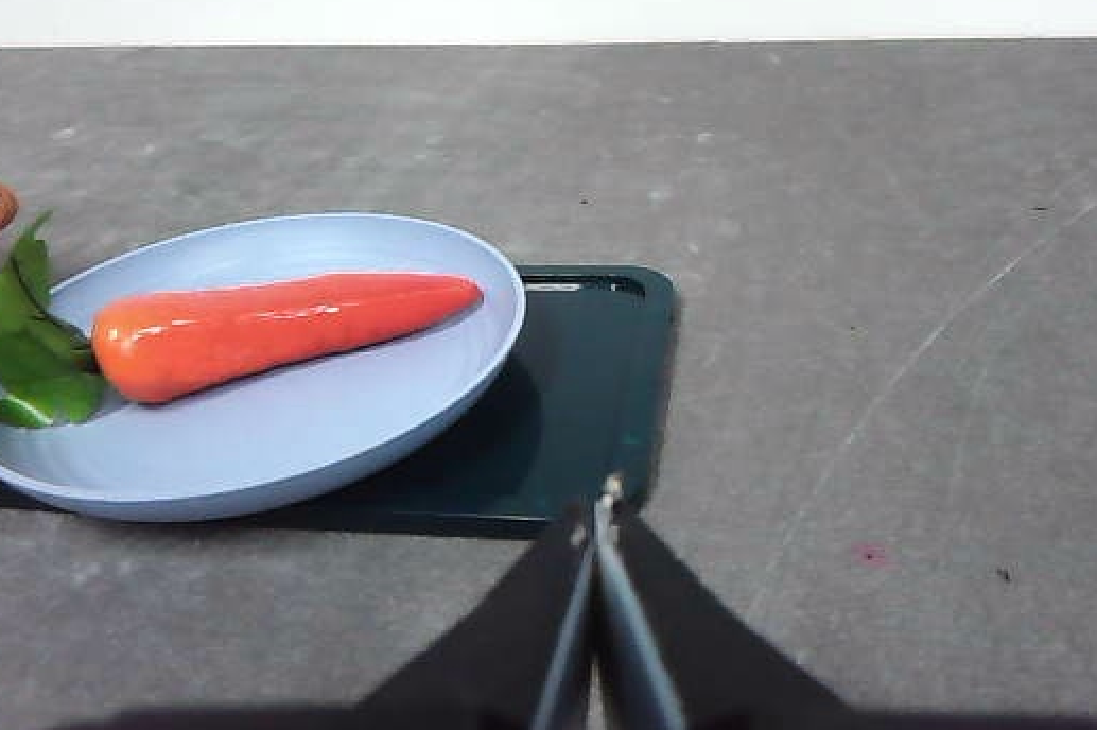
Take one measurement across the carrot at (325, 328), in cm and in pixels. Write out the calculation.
Real size ≈ 12.7 cm
Edges: (95, 354), (451, 315)
Size in pixels = √((451 - 95)² + (354 - 315)²) = 358 px
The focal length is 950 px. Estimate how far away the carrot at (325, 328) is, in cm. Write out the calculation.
Distance = focal length · real size / size in pixels = 950 · 12.7 / 358 = 33.7 cm
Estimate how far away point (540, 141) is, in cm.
58.7
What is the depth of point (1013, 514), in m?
0.298
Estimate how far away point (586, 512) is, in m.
0.121
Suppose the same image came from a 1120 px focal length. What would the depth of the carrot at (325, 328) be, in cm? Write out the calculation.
Distance = focal length · real size / size in pixels = 1120 · 12.7 / 358 = 39.7 cm
